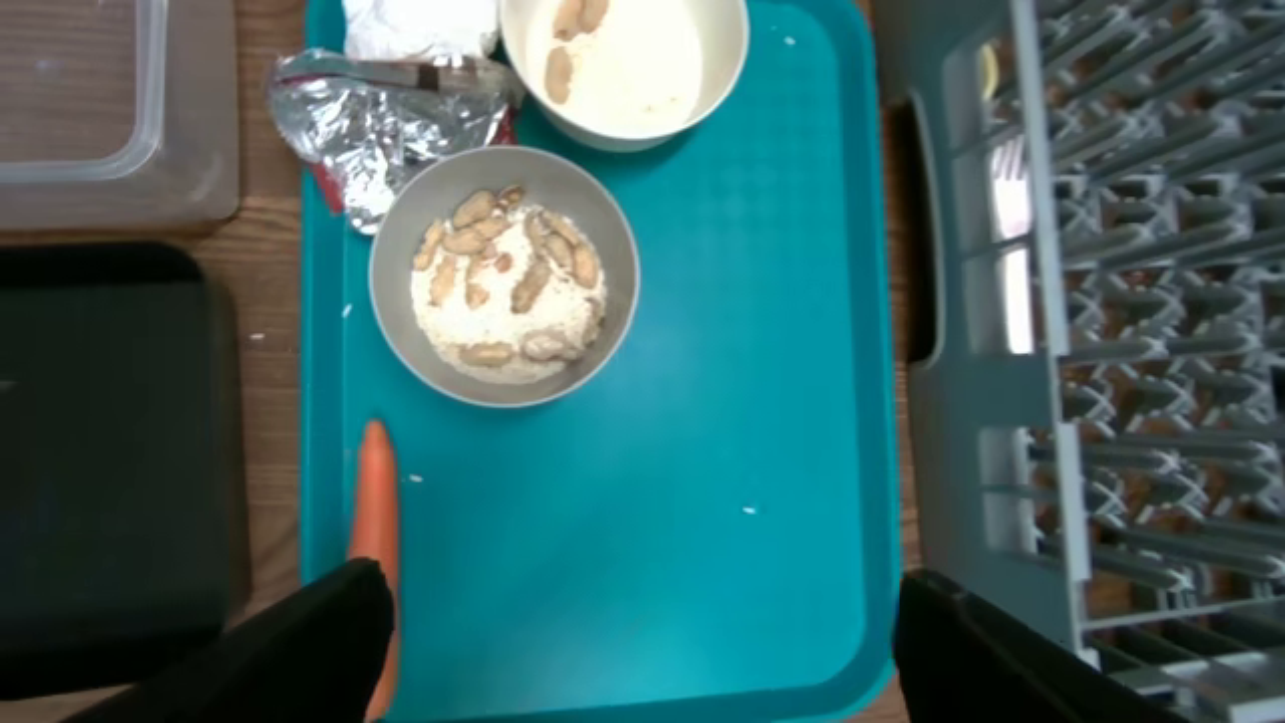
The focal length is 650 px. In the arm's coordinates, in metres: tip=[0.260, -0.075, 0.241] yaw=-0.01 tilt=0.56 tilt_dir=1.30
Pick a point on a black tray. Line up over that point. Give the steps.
Black tray: pixel (101, 462)
Going straight down, the gripper lands at: (562, 468)
Offset right in the image ≈ -0.219 m
Offset up in the image ≈ 0.002 m
Image right, in the arm's axes = (cos(yaw), sin(yaw)) = (cos(-0.01), sin(-0.01)) = (1.000, -0.010)
Image up, in the arm's axes = (-sin(yaw), cos(yaw)) = (0.010, 1.000)
Move = offset right · image right + offset up · image up = -0.219 · (1.000, -0.010) + 0.002 · (0.010, 1.000) = (-0.219, 0.004) m
Target = tip + move = (0.260, -0.075) + (-0.219, 0.004) = (0.041, -0.071) m
Distance to move = √((-0.219)² + 0.004²) = 0.219 m
Lined up before the move (within 0.02 m)? 0.219 ≥ 0.02, so no
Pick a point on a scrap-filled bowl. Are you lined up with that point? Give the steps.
Scrap-filled bowl: pixel (508, 276)
Going straight down, the gripper lands at: (562, 468)
Offset right in the image ≈ -0.030 m
Offset up in the image ≈ 0.097 m
Image right, in the arm's axes = (cos(yaw), sin(yaw)) = (cos(-0.01), sin(-0.01)) = (1.000, -0.010)
Image up, in the arm's axes = (-sin(yaw), cos(yaw)) = (0.010, 1.000)
Move = offset right · image right + offset up · image up = -0.030 · (1.000, -0.010) + 0.097 · (0.010, 1.000) = (-0.029, 0.097) m
Target = tip + move = (0.260, -0.075) + (-0.029, 0.097) = (0.231, 0.022) m
Distance to move = √((-0.029)² + 0.097²) = 0.101 m
Lined up (within 0.02 m)? 0.101 ≥ 0.02, so no
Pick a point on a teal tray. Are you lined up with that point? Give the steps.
Teal tray: pixel (763, 402)
Going straight down, the gripper lands at: (562, 468)
Offset right in the image ≈ 0.109 m
Offset up in the image ≈ 0.036 m
Image right, in the arm's axes = (cos(yaw), sin(yaw)) = (cos(-0.01), sin(-0.01)) = (1.000, -0.010)
Image up, in the arm's axes = (-sin(yaw), cos(yaw)) = (0.010, 1.000)
Move = offset right · image right + offset up · image up = 0.109 · (1.000, -0.010) + 0.036 · (0.010, 1.000) = (0.109, 0.035) m
Target = tip + move = (0.260, -0.075) + (0.109, 0.035) = (0.369, -0.040) m
Distance to move = √(0.109² + 0.035²) = 0.114 m
Lined up (within 0.02 m)? 0.114 ≥ 0.02, so no
